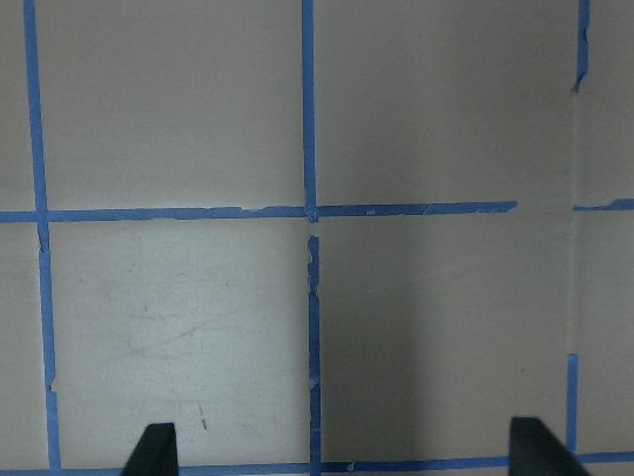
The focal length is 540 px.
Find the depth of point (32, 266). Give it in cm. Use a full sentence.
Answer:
The distance between the lens and point (32, 266) is 48.1 cm.
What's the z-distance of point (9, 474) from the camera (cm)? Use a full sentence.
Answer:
Point (9, 474) appears at a camera distance of 49.5 cm.
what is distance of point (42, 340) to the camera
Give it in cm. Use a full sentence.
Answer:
From the viewpoint of this photo, point (42, 340) is 48.7 cm away.
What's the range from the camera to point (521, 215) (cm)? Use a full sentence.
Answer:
The z-distance from the camera to point (521, 215) is 50.3 cm.
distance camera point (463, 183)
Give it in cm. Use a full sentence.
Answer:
The picture puts point (463, 183) at a depth of 49.8 cm.
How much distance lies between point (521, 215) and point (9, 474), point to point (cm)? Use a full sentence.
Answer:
In the real scene, point (521, 215) and point (9, 474) are separated by 52.9 cm, point to point.
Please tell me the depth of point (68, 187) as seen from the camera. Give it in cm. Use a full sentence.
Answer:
Point (68, 187) is at a depth of 47.7 cm.
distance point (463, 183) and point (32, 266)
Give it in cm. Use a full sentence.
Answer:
The distance of point (463, 183) from point (32, 266) is about 39.6 cm.
